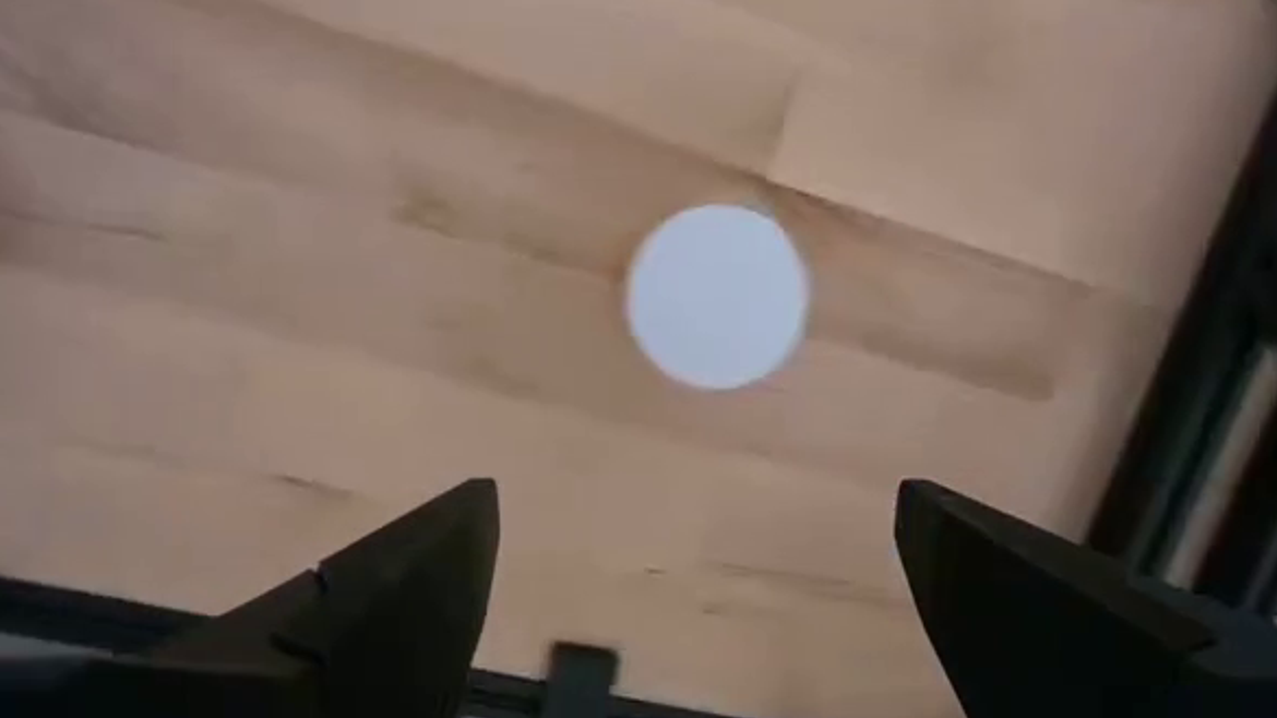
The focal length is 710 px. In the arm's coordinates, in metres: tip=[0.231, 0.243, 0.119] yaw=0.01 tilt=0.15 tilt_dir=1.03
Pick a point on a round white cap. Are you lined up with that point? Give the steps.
Round white cap: at (719, 278)
Going straight down, the gripper lands at: (641, 347)
Error right in the picture ~ 0.013 m
Error up in the picture ~ 0.029 m
Picture right, in the arm's axes = (cos(yaw), sin(yaw)) = (cos(0.01), sin(0.01)) = (1.000, 0.010)
Picture up, in the arm's axes = (-sin(yaw), cos(yaw)) = (-0.010, 1.000)
Move = error right * picture right + error up * picture up = 0.013 * (1.000, 0.010) + 0.029 * (-0.010, 1.000) = (0.013, 0.029) m
New position = tip + move = (0.231, 0.243) + (0.013, 0.029) = (0.244, 0.272) m
Length of the move = sqrt(0.013**2 + 0.029**2) = 0.032 m
Lined up (within 0.02 m)? 0.032 >= 0.02, so no
